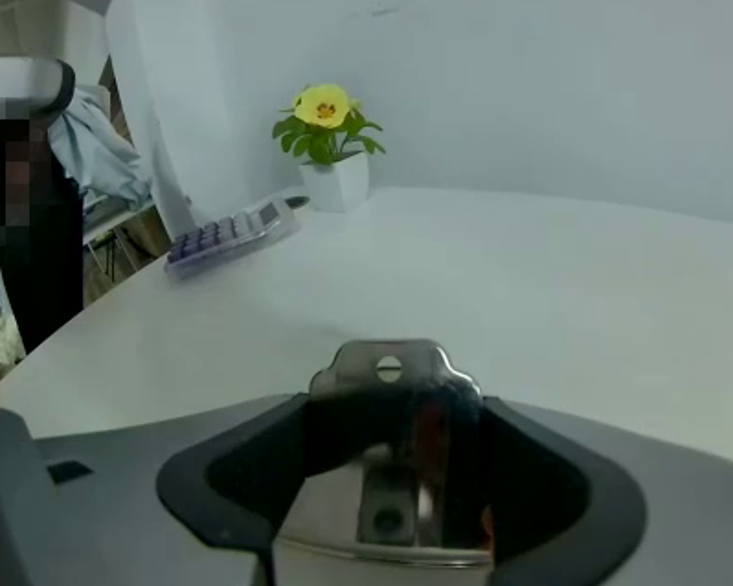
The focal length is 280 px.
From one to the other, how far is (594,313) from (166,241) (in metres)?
2.212

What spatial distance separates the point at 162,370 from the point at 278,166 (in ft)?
2.058

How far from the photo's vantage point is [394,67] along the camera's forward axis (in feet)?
1.234

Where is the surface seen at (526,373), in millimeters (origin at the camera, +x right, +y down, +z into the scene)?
(87, 47, 136)

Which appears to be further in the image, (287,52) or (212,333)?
(287,52)

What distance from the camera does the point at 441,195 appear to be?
345mm

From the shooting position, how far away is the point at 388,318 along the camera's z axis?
7.44 inches

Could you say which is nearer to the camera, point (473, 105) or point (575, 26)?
point (575, 26)

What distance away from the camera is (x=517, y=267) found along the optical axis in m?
0.204

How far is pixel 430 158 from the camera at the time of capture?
0.446 metres

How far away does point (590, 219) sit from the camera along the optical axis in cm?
24.0

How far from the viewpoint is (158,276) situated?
299mm

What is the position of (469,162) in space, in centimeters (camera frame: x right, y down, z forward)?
(17.1, -21.9, 41.3)

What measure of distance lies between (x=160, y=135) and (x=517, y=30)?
0.799 m

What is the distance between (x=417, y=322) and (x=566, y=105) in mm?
381

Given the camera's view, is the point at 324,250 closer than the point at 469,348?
No

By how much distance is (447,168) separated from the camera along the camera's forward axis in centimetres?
44.2

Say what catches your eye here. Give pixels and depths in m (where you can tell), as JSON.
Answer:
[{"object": "metal clip", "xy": [390, 439]}, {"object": "white pot", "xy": [338, 184], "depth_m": 0.315}]
